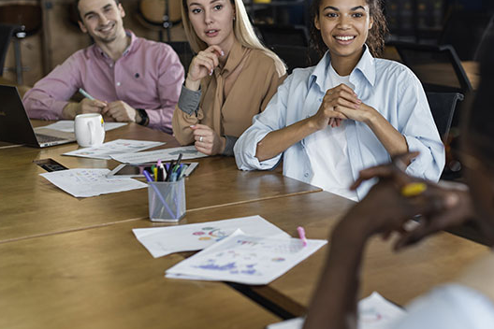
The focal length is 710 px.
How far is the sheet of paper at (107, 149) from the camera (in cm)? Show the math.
Edges: (62, 154), (164, 143)
Physical size ≈ 35.9 cm
Apparent size = √((164 − 62)² + (154 − 143)²) = 103 px
Depth = focal length × physical size ÷ apparent size = 710 × 35.9 ÷ 103 = 247.5 cm
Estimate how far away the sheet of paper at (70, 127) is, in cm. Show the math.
Edges: (42, 126), (116, 129)
Physical size ≈ 30.9 cm
Apparent size = √((116 − 42)² + (129 − 126)²) = 74 px
Depth = focal length × physical size ÷ apparent size = 710 × 30.9 ÷ 74 = 296.5 cm
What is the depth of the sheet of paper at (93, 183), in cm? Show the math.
Edges: (40, 174), (146, 186)
Physical size ≈ 30.2 cm
Apparent size = √((146 − 40)² + (186 − 174)²) = 107 px
Depth = focal length × physical size ÷ apparent size = 710 × 30.2 ÷ 107 = 200.4 cm
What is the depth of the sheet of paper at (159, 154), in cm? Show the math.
Edges: (113, 160), (199, 151)
Physical size ≈ 28.5 cm
Apparent size = √((199 − 113)² + (160 − 151)²) = 86 px
Depth = focal length × physical size ÷ apparent size = 710 × 28.5 ÷ 86 = 235.3 cm
